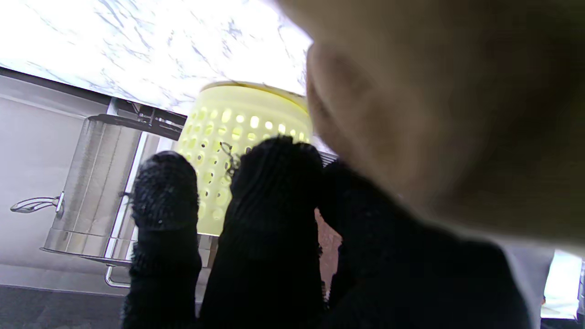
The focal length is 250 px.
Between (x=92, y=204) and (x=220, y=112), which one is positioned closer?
(x=220, y=112)

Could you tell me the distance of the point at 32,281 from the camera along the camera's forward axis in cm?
38.4

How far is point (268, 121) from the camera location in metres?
0.28

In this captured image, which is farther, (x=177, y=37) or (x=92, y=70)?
(x=92, y=70)

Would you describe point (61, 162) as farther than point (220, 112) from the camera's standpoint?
Yes

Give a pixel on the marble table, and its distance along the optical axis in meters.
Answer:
(151, 50), 0.249 meters

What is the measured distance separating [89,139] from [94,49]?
23.1 cm

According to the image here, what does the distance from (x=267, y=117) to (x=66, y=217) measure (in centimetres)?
40.3

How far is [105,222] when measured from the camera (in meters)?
0.44

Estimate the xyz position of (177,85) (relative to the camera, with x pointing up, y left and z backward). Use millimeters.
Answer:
(108, 143, -328)

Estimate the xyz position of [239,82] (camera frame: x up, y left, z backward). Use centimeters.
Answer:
(9.7, 5.3, -28.8)

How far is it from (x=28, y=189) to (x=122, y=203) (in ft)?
0.44

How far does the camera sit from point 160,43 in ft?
0.77

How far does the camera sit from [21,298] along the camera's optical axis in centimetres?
37.3

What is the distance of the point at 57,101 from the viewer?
0.41m

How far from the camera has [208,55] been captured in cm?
24.4

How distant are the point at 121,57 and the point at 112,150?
23.7cm

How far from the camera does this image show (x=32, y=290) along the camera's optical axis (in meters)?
0.38
